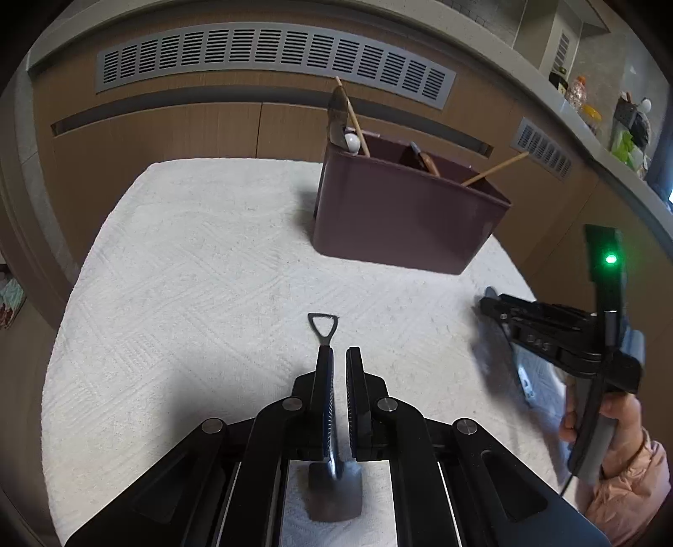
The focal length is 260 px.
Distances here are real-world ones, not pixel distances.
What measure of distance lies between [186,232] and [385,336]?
211 mm

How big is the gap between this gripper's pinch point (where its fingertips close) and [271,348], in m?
0.06

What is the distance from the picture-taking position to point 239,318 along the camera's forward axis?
181mm

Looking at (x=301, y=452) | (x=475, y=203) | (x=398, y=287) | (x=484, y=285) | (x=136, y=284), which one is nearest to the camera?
(x=301, y=452)

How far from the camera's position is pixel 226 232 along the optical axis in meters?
0.24

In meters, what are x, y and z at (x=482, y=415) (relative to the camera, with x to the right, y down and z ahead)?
(0.119, 0.107, 0.168)

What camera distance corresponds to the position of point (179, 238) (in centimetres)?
21.5

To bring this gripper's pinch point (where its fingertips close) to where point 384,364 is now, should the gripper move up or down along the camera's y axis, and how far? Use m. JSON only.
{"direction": "down", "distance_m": 0.024}

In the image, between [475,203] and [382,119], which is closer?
[475,203]

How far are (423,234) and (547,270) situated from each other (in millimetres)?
733

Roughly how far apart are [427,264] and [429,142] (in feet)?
0.91

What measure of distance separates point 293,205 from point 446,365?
23.5cm

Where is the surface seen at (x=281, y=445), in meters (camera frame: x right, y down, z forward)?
(-0.014, 0.041, 0.055)

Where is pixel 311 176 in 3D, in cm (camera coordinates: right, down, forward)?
(-3.9, -15.6, 35.1)

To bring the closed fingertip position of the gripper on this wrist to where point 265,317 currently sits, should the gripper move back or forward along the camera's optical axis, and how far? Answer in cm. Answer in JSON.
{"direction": "forward", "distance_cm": 5.7}

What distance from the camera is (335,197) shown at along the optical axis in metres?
0.20

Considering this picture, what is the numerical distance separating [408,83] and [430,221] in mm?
276

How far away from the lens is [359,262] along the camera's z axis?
0.25m

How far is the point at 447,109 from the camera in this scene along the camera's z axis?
0.34m

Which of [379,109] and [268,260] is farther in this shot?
[379,109]

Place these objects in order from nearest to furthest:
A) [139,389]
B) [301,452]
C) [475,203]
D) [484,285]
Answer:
[301,452]
[139,389]
[475,203]
[484,285]

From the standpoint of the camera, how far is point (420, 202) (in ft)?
0.66

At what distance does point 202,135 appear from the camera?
0.32m

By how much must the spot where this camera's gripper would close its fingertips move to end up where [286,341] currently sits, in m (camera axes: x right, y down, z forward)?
(-0.036, 0.006, 0.048)

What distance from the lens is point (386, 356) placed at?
189 mm

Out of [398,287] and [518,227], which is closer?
[398,287]

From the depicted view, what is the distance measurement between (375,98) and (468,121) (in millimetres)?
184
